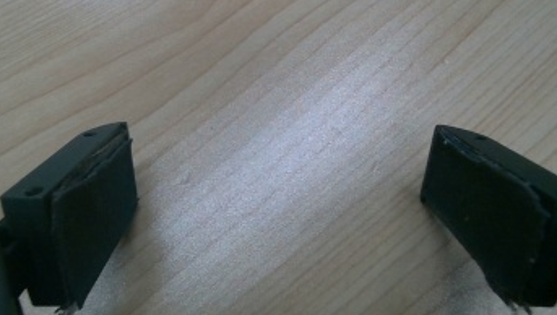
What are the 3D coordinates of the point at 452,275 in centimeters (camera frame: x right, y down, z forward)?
(4.7, 3.2, 9.8)

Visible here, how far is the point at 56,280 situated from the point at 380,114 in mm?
99

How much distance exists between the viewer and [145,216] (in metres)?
0.098

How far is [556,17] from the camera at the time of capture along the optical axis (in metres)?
0.140

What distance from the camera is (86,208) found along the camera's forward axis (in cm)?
6.9

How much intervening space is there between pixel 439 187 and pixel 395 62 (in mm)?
54

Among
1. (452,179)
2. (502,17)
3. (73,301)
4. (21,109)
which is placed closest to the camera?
(73,301)

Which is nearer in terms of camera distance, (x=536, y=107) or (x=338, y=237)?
(x=338, y=237)

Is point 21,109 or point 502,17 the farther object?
point 502,17

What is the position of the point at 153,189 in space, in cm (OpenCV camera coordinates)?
(-3.7, 0.9, 10.1)

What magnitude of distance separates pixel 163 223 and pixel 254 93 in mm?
50

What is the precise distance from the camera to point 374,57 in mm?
126

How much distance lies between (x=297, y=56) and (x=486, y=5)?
7.9 cm

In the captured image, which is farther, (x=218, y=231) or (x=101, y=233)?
(x=218, y=231)

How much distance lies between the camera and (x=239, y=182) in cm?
10.4

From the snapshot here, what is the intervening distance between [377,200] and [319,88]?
0.041 meters

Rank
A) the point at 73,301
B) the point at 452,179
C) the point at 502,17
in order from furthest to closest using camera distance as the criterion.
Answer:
the point at 502,17 > the point at 452,179 > the point at 73,301

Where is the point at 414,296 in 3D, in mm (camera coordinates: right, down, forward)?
(36, 37, 95)

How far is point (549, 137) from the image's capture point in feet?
0.389

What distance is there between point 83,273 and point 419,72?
11.7 centimetres

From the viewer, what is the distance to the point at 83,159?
70 millimetres

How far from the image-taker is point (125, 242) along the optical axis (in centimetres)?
9.4

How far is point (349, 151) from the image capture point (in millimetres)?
110
